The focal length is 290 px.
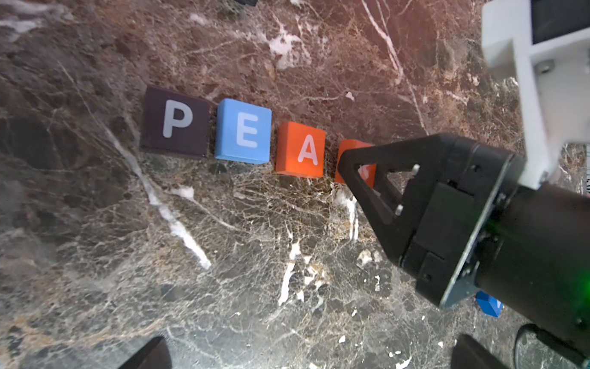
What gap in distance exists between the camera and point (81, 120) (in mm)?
140

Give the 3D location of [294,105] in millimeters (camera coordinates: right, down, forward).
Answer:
(0, -52, 202)

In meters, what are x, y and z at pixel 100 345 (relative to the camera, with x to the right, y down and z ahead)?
(-0.091, 0.071, 0.140)

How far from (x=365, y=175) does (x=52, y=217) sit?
17.6cm

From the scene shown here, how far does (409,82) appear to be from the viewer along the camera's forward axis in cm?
27.1

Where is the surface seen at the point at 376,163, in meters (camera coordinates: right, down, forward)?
(0.051, -0.012, 0.176)

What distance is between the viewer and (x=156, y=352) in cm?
9.0

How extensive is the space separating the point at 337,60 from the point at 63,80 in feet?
0.558

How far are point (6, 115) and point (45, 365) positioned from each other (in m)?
0.101

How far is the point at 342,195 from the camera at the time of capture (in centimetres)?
22.1

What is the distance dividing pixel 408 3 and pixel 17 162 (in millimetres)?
311

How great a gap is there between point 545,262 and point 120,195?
19.0 cm

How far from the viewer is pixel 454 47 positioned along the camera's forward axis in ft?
1.030

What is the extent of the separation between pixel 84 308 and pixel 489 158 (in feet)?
0.605

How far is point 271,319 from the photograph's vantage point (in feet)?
0.610

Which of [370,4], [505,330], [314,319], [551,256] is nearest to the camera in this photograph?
[551,256]

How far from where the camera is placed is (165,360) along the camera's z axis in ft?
0.313

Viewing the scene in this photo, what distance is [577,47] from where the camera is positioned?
11.5cm

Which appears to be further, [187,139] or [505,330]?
[505,330]

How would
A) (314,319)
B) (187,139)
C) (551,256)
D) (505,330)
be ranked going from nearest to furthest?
(551,256), (187,139), (314,319), (505,330)

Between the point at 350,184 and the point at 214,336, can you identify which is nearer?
the point at 214,336

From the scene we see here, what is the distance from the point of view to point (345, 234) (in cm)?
22.1

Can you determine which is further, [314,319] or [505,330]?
[505,330]
